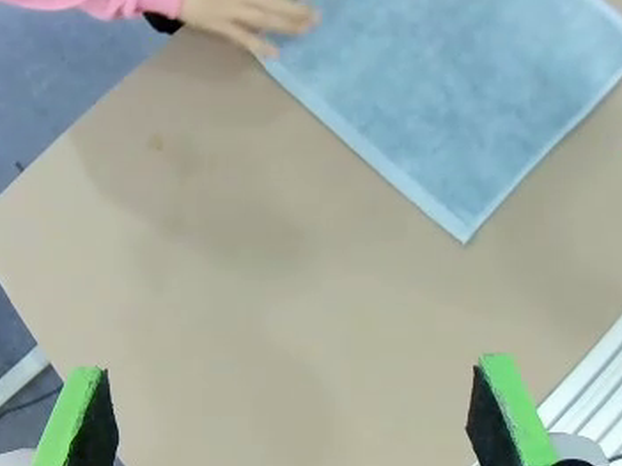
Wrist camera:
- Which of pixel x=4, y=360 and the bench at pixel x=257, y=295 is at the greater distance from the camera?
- It would be pixel x=4, y=360.
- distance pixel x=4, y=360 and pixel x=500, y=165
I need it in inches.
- Looks like 59.3 inches.
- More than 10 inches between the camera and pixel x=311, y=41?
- yes
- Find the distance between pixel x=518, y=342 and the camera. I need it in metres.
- Approximately 0.619 metres.
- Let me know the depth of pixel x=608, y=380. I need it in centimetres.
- It's 72.0 centimetres away.
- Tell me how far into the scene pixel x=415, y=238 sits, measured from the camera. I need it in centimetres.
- The camera is 66.0 centimetres from pixel x=415, y=238.
